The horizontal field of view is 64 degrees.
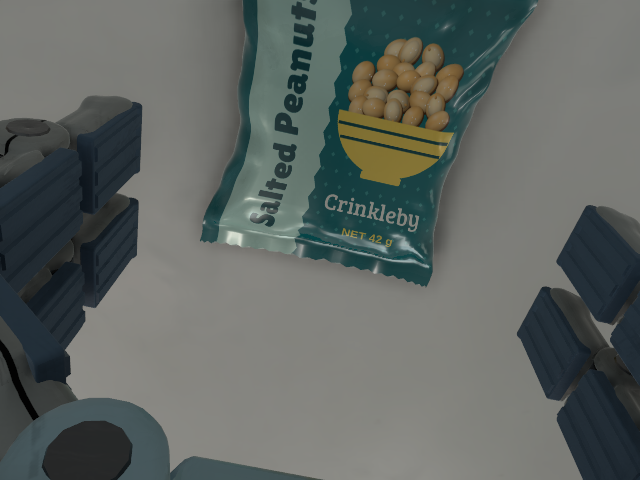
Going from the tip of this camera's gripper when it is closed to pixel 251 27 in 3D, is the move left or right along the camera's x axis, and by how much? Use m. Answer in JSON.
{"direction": "left", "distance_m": 0.033}

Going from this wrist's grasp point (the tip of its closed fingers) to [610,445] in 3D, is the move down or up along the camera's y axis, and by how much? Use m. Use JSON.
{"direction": "down", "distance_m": 0.048}

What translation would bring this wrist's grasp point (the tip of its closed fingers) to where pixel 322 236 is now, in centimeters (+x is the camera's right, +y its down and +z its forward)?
(-0.7, 0.1, 7.5)

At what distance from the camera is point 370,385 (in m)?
0.300

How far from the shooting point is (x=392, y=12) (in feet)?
0.584

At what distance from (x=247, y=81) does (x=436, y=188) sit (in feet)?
0.280

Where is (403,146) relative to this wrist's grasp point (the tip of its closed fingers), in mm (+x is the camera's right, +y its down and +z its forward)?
(24, -33, 50)

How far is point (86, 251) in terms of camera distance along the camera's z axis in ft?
0.406

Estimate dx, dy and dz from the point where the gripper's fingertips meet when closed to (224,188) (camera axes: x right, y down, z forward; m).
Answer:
(-0.049, -0.019, 0.071)

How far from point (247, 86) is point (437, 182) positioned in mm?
83

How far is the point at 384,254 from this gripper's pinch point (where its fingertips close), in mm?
84

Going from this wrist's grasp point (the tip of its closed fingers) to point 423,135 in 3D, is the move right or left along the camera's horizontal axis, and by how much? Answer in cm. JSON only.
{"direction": "right", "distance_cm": 3.1}

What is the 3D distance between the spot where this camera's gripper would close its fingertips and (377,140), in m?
0.062

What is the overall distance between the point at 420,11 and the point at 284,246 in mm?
114

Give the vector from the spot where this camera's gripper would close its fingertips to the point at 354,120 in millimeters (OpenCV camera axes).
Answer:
(5, -42, 45)

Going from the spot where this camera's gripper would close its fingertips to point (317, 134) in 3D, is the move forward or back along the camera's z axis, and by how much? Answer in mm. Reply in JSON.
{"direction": "forward", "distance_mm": 49}

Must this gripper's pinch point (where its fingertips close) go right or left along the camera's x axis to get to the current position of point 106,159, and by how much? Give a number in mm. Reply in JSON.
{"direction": "left", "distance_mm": 57}

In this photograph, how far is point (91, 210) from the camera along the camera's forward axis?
118mm

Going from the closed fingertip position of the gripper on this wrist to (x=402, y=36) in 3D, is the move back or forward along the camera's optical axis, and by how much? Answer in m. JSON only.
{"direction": "forward", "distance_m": 0.031}

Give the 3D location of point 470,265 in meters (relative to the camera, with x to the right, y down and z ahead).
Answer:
(0.074, 0.013, 0.254)
